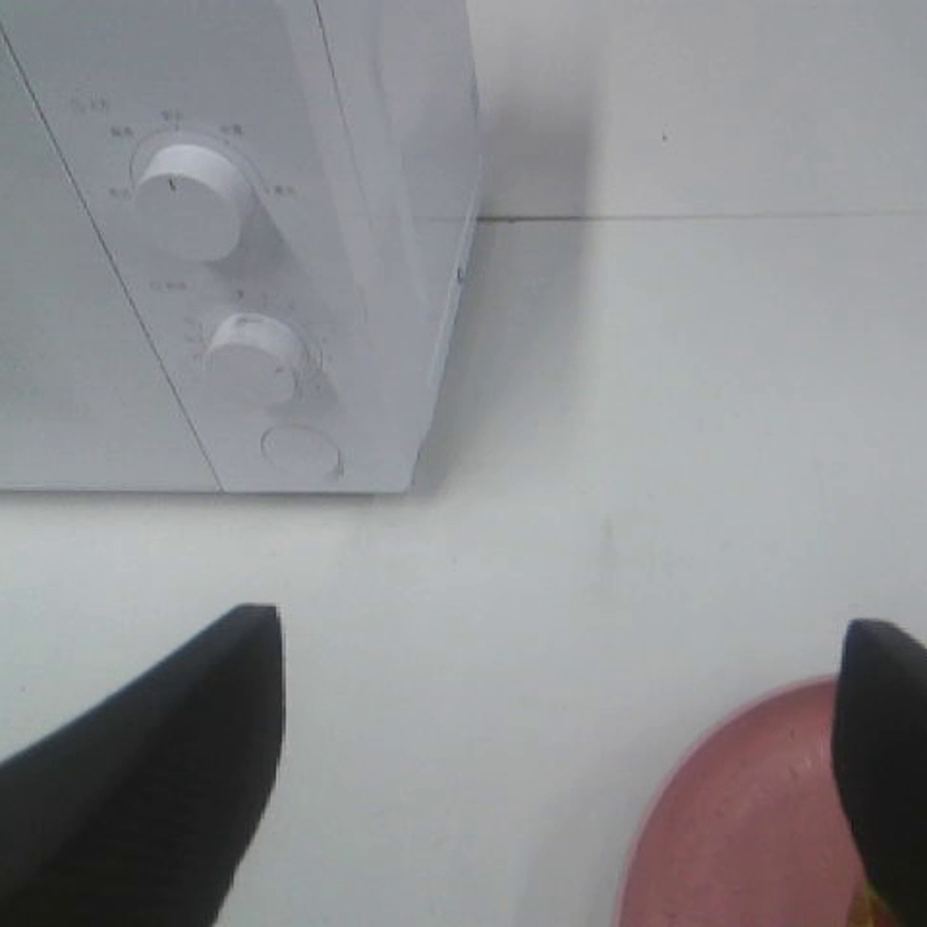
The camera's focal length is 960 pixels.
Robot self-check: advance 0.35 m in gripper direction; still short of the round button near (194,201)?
No
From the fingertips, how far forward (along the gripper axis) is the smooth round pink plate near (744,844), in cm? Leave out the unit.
17.3
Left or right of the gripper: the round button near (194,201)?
left
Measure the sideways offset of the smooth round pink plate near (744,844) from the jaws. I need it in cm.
right: 6.1
